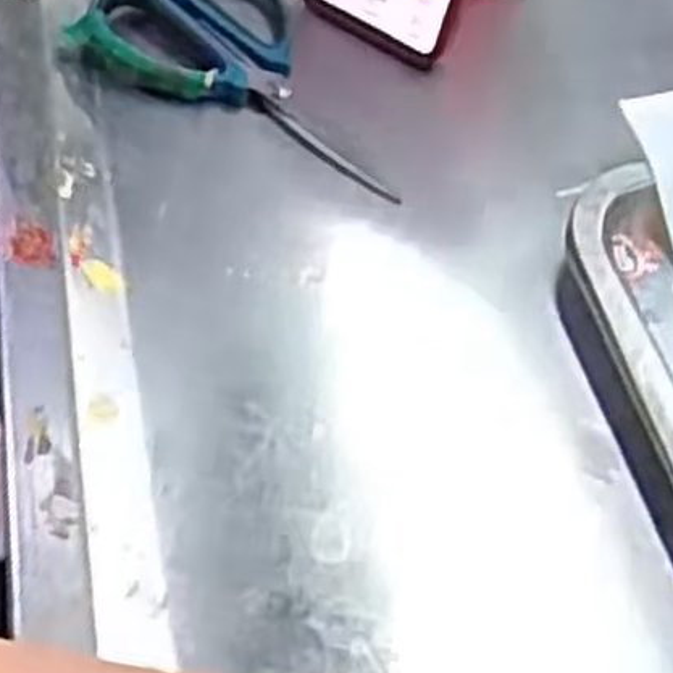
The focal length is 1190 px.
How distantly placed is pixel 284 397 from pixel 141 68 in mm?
174

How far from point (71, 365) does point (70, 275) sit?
1.67 inches

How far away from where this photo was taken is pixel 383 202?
471mm

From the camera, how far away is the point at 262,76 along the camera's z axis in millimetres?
499

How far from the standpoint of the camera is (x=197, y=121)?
0.495 metres

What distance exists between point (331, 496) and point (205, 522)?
0.041 m

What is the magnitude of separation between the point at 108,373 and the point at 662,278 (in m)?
0.211

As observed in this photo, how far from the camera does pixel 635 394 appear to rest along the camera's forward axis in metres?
0.406

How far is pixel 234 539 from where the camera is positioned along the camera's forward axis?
379 millimetres

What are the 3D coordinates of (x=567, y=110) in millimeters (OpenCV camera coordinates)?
(104, -102, 534)

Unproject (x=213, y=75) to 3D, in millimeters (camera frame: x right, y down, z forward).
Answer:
(-52, -110, 493)

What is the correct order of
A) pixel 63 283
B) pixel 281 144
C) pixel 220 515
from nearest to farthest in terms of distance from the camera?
pixel 220 515
pixel 63 283
pixel 281 144

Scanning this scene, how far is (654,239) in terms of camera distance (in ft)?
1.516

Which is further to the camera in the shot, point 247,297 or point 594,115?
point 594,115

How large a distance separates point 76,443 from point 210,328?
67mm

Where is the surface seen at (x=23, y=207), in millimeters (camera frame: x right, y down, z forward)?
(-118, -48, 444)

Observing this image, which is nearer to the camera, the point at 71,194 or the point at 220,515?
the point at 220,515

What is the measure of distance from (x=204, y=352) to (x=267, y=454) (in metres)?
0.044

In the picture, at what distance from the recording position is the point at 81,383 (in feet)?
1.309

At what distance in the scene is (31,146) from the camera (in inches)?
18.15

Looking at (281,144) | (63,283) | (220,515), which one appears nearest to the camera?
(220,515)

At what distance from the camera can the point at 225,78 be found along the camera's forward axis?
1.625 feet

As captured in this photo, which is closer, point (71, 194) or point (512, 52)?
point (71, 194)
